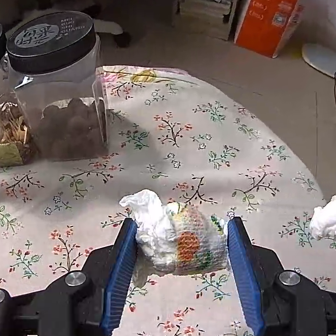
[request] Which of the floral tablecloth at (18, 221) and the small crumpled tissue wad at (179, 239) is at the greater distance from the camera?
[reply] The floral tablecloth.
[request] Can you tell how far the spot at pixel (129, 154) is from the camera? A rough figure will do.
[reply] 347 mm.
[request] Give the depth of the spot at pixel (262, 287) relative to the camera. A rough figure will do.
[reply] 74 mm.
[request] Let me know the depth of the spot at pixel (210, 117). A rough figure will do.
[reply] 396 mm.
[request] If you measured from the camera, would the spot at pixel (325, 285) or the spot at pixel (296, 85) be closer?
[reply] The spot at pixel (325, 285).
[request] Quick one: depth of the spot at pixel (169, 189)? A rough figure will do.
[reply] 315 mm.
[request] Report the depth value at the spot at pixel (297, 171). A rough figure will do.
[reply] 353 mm.
